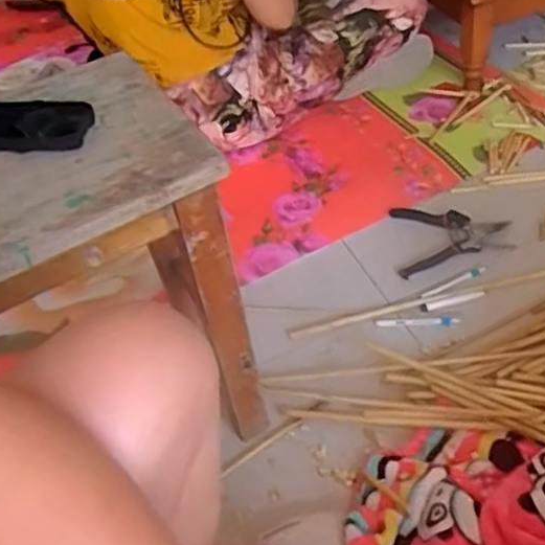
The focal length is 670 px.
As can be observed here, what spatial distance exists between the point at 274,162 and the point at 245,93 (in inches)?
5.50

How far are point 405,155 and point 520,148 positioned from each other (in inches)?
8.40

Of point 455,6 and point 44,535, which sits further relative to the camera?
point 455,6

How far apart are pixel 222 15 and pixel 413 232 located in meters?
0.505

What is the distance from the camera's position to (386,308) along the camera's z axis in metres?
0.988

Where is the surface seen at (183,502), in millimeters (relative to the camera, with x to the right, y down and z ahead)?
(-54, 141, 434)

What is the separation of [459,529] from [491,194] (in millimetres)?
609

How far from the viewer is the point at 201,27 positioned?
3.722 feet

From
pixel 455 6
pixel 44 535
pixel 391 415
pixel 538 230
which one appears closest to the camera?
pixel 44 535

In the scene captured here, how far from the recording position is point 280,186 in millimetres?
1243

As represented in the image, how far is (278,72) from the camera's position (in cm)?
119.2

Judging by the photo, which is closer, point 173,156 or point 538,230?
point 173,156

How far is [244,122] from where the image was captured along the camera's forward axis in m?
1.238

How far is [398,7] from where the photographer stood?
110.7cm

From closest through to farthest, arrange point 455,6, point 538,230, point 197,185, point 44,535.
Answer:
1. point 44,535
2. point 197,185
3. point 538,230
4. point 455,6

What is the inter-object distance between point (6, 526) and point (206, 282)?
0.379 metres

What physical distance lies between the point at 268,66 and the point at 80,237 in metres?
0.772

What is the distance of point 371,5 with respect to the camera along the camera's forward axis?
1114 mm

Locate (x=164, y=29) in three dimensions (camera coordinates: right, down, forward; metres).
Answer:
(-0.182, -0.408, 1.105)

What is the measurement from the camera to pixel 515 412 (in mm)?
799

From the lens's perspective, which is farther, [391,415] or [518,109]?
[518,109]

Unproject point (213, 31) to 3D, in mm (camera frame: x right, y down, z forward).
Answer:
(-104, -424, 1151)

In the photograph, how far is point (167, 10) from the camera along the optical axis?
1.065m
